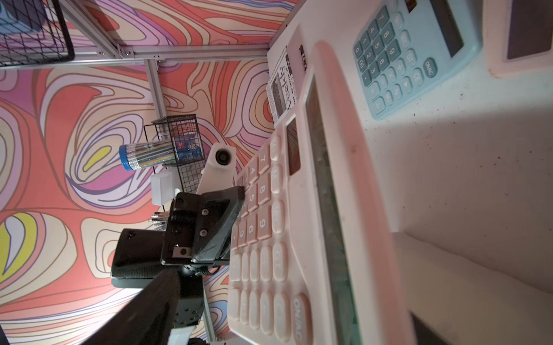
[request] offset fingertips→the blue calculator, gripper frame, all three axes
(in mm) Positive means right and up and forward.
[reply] (+156, +112, +175)
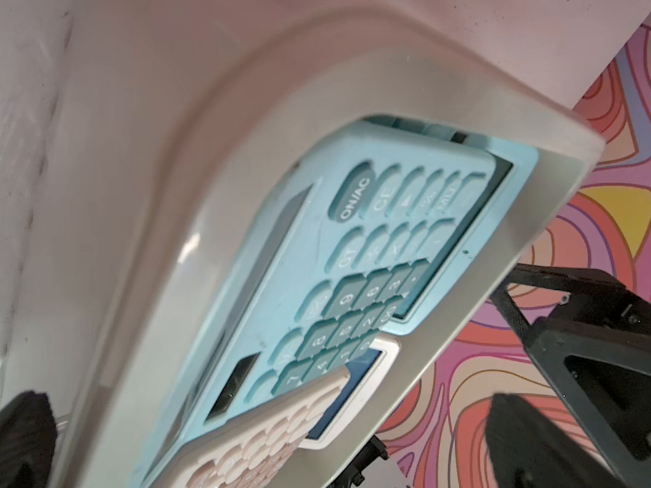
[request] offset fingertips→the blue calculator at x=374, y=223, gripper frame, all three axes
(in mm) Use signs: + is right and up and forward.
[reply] (+26, +18, +51)
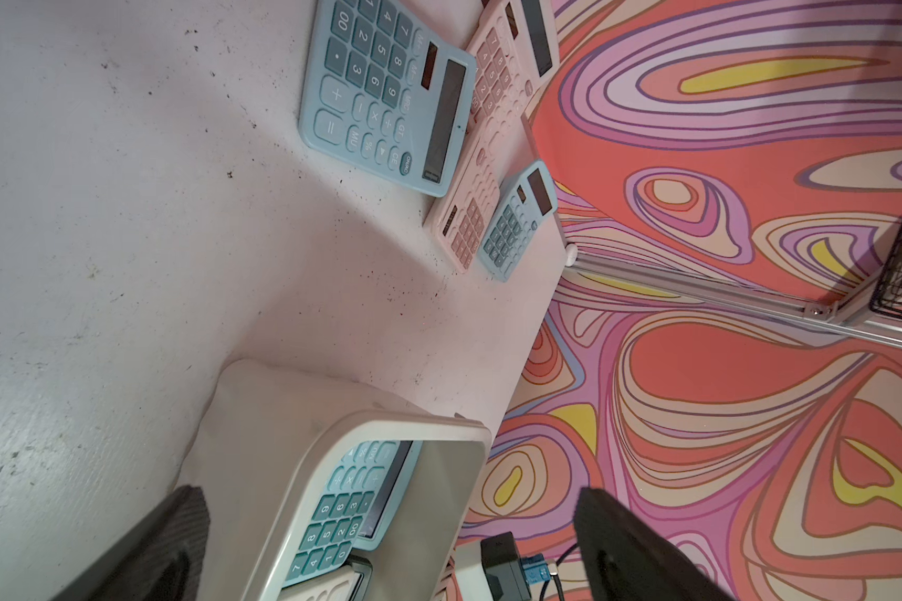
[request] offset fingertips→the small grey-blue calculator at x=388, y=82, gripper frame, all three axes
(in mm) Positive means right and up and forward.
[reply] (-17, +113, +263)
